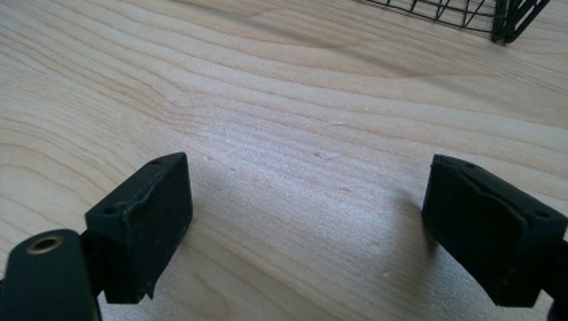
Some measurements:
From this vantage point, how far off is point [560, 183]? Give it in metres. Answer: In this image, the depth of point [560, 183] is roughly 0.106 metres.
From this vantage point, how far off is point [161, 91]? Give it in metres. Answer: In this image, the depth of point [161, 91] is roughly 0.125 metres.
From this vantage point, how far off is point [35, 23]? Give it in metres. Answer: In this image, the depth of point [35, 23] is roughly 0.144 metres.
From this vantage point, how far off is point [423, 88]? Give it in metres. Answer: In this image, the depth of point [423, 88] is roughly 0.126 metres.
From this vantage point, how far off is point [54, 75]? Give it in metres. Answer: In this image, the depth of point [54, 75] is roughly 0.129 metres.
